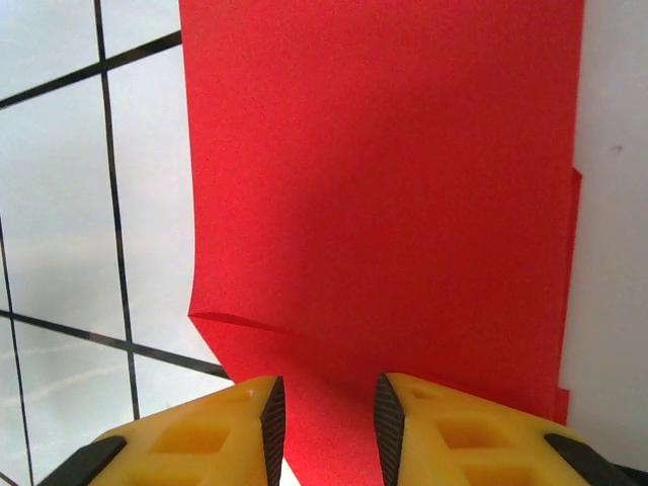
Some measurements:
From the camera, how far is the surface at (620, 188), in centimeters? About 6.6 cm
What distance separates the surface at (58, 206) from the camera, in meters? About 0.163 m
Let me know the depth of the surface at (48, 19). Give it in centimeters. About 15.1 cm
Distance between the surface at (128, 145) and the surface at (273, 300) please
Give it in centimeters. About 7.7 cm
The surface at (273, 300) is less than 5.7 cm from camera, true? No
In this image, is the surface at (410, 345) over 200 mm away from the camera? No
